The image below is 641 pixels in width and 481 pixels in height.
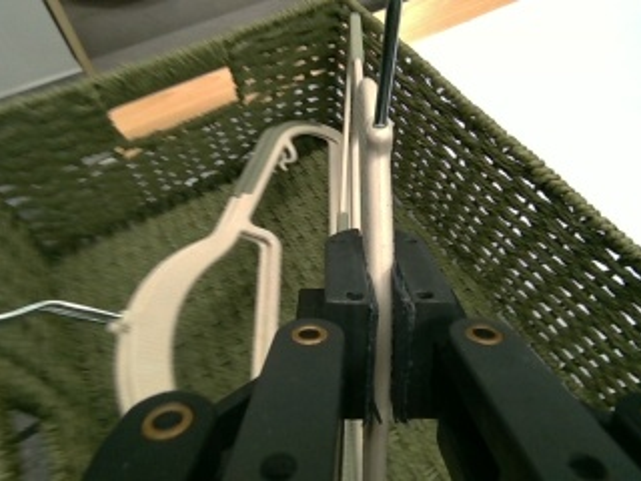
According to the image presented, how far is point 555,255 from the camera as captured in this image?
22.5 cm

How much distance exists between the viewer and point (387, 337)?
0.090 metres

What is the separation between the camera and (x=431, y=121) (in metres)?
0.265

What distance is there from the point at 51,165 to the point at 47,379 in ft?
0.428

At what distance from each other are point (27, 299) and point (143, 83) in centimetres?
13.9

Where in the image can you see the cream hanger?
[379,201]

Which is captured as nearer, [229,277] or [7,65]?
[229,277]

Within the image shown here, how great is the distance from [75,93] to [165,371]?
0.164m

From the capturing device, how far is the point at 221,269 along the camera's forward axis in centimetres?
30.8

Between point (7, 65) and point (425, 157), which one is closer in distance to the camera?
point (425, 157)

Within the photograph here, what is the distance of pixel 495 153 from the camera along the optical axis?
22.9 centimetres

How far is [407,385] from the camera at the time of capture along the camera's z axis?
0.266 ft

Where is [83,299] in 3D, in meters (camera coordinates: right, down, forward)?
(-0.161, 0.040, 0.296)

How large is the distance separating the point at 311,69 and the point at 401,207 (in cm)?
12.5

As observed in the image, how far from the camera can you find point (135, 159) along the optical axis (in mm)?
294

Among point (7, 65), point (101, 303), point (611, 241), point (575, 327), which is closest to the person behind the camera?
point (611, 241)

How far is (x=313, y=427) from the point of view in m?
0.054

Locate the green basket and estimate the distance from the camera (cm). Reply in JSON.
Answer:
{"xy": [541, 231], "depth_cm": 22.7}

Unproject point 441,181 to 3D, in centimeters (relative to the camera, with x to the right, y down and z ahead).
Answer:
(8.0, -3.9, 28.5)
